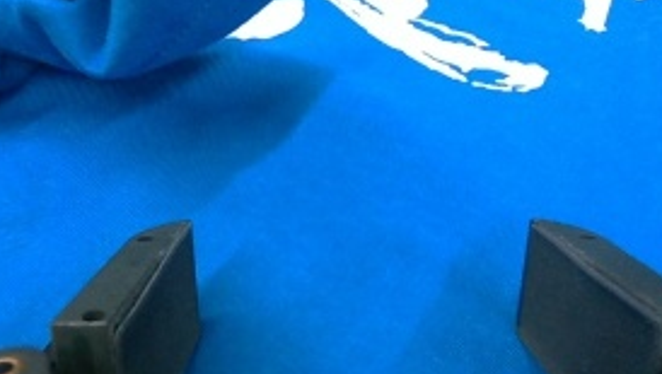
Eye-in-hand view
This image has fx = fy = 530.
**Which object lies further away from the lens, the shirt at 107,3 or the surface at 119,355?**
shirt at 107,3

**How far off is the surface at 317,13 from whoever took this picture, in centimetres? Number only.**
15.8

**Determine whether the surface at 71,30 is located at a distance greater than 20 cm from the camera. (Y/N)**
N

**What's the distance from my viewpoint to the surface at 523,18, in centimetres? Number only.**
16.2

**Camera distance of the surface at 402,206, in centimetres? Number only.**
11.4

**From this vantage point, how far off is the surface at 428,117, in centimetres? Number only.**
14.2

